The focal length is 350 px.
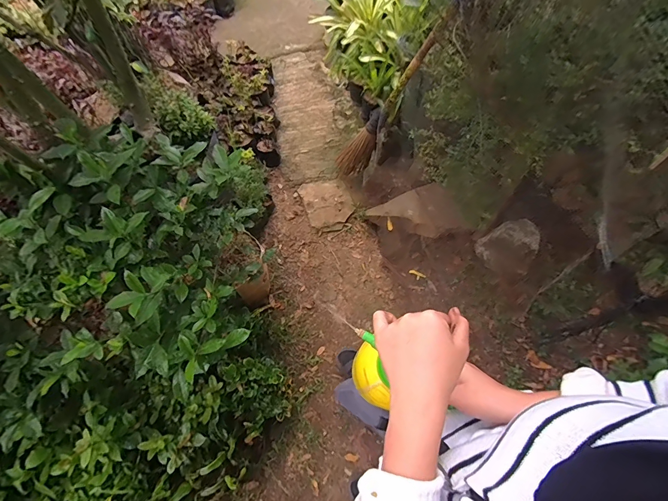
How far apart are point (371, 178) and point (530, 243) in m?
0.775

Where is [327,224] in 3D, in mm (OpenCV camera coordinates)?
(-33, -130, 1705)

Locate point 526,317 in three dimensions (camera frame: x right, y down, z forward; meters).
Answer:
(0.778, 0.271, 1.392)

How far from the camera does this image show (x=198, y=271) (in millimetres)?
876

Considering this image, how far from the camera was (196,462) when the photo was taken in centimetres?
102.7

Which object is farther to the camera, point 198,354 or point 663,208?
point 663,208

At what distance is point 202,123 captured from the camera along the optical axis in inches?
49.14

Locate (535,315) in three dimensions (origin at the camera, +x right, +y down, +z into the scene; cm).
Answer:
(80.9, 25.9, 138.6)

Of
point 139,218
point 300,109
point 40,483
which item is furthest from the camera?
point 300,109

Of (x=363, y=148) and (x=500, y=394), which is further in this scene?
(x=363, y=148)

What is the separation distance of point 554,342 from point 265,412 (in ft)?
3.677

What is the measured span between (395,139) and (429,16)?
524 mm

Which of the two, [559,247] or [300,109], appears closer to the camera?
[559,247]

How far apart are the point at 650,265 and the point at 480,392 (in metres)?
1.293

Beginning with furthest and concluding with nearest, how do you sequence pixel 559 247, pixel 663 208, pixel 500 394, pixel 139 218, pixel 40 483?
pixel 559 247 → pixel 663 208 → pixel 40 483 → pixel 139 218 → pixel 500 394

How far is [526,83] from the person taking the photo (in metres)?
0.898

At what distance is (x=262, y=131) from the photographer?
1.827m

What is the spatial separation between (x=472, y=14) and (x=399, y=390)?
1101mm

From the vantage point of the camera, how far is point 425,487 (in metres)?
0.274

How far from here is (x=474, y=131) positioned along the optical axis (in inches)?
44.33

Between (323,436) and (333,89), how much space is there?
6.079 feet

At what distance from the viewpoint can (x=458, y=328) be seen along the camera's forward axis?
347 millimetres

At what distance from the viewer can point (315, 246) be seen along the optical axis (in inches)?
65.14
